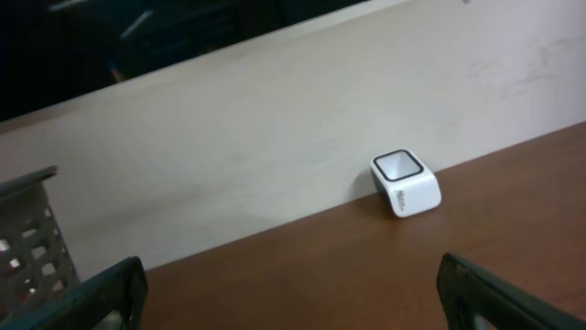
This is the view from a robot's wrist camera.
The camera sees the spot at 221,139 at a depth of 61.3 centimetres.
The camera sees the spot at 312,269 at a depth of 48.7 centimetres.
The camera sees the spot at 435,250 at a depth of 44.0 centimetres.
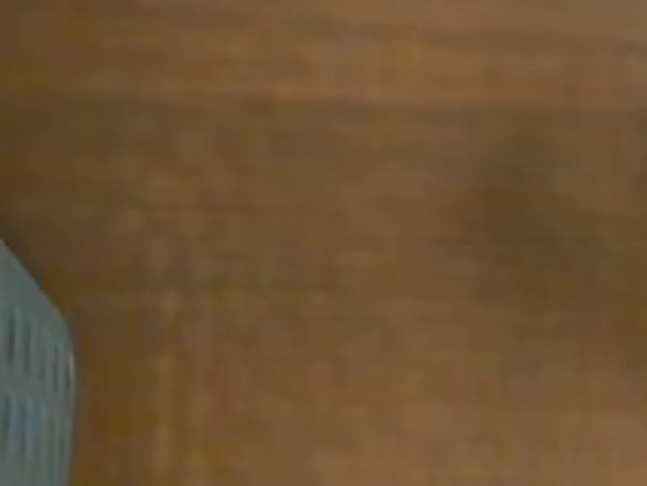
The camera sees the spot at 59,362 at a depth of 52.0 centimetres.
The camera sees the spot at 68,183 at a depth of 59.3 centimetres.
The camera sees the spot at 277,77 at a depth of 59.8 centimetres.
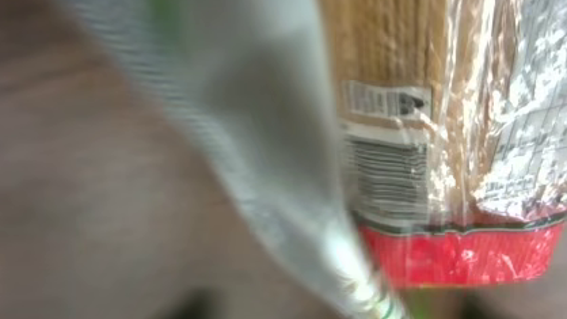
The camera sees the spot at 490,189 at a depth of 13.2 centimetres.
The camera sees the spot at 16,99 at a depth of 16.3 centimetres.
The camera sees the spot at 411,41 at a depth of 9.7 centimetres.
